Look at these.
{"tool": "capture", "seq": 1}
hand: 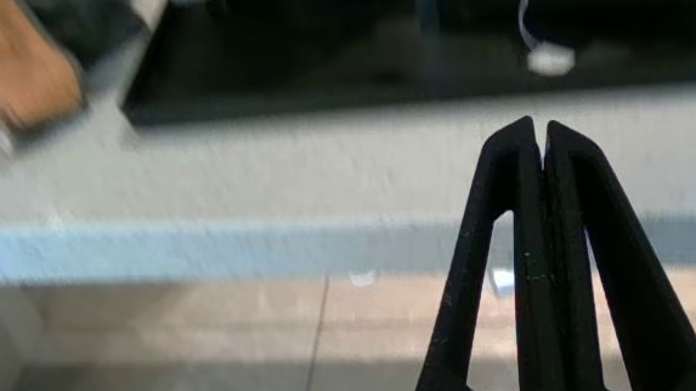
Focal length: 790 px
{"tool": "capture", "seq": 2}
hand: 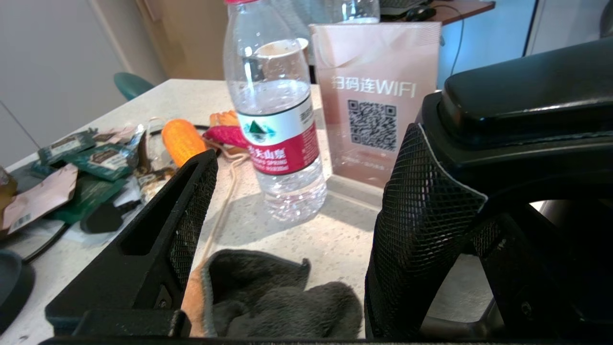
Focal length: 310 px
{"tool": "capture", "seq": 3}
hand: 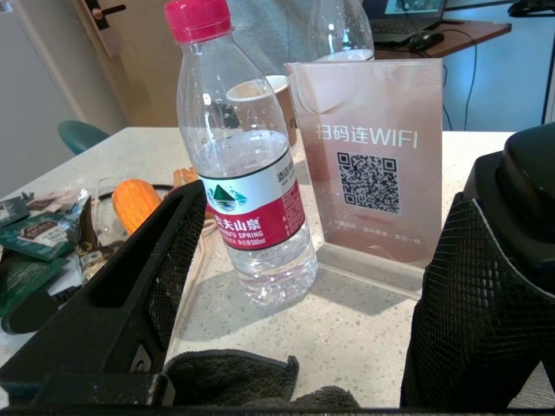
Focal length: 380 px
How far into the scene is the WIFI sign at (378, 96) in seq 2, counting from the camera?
Estimated at 24.8 cm.
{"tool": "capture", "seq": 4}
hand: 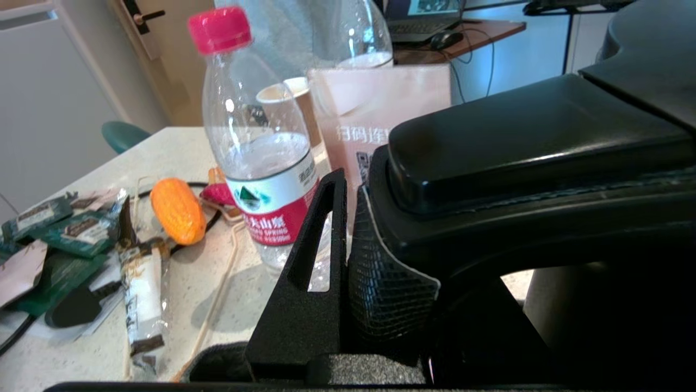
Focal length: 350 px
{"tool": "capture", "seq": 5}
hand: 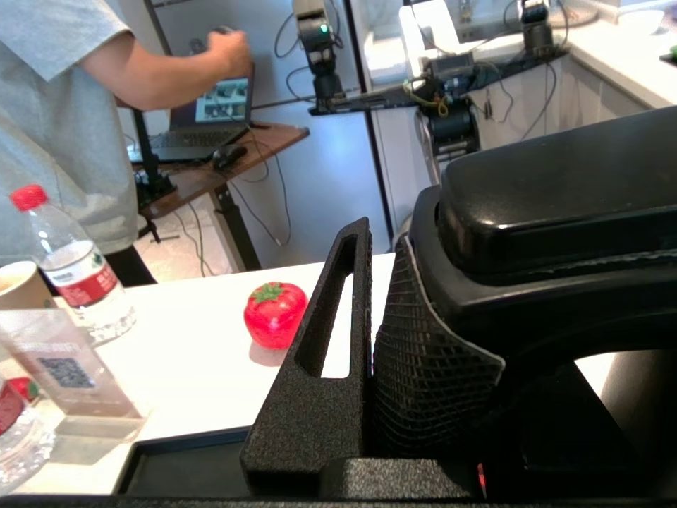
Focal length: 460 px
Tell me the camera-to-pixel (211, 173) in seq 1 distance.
42.2 cm.
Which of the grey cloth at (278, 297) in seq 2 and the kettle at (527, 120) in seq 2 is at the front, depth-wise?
The kettle is the nearer one.
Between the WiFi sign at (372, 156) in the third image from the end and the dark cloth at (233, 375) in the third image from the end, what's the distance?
16.7 cm
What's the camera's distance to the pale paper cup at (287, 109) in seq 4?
That's 22.3 cm.
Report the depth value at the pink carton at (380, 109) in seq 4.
About 23.0 cm.
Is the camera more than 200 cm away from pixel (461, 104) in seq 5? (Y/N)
N
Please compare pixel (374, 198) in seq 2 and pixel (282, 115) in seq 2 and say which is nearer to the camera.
Pixel (282, 115) in seq 2 is nearer.
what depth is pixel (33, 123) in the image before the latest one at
138.4 cm, roughly.
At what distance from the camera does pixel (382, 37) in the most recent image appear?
Pixel (382, 37) in the most recent image sits about 166.7 cm away.
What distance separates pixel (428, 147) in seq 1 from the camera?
Depth: 41.2 cm.
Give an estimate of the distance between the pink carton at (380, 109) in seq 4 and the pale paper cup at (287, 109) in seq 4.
It comes to 6.0 cm.
